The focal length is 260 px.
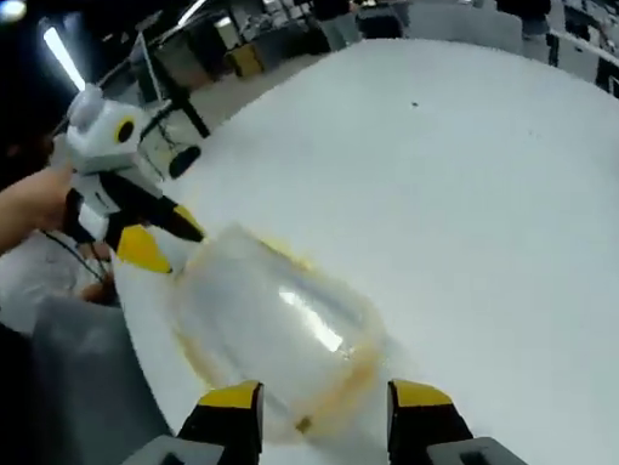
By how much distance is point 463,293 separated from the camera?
0.187m

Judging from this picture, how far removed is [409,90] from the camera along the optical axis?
0.429 m

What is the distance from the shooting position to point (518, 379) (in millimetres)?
124

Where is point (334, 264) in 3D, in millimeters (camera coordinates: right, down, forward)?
(25, 31, 252)

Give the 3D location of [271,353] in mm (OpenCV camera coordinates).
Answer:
(-37, 112, 218)

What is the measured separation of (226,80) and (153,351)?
18.265ft

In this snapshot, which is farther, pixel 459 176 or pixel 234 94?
pixel 234 94

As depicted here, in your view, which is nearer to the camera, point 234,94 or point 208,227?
point 208,227

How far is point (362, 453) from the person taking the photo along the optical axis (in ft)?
0.455

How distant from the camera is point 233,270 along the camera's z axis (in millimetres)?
295

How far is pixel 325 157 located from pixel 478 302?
0.280 metres

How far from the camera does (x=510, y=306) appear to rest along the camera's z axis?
0.161m

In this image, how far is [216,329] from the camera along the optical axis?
10.03 inches

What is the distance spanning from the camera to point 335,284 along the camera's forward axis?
0.238 meters

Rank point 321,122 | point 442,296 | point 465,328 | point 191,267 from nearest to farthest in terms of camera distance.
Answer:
1. point 465,328
2. point 442,296
3. point 191,267
4. point 321,122

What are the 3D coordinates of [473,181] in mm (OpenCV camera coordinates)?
(188, -64, 250)

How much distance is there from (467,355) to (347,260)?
0.143 meters

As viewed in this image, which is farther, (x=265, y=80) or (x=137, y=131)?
(x=265, y=80)

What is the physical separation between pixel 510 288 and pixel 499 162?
0.175 metres

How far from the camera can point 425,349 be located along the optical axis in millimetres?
173

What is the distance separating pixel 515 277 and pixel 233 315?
0.930 feet

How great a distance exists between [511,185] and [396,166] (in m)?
0.147

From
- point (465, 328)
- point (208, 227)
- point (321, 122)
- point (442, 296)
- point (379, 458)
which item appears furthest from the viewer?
point (321, 122)
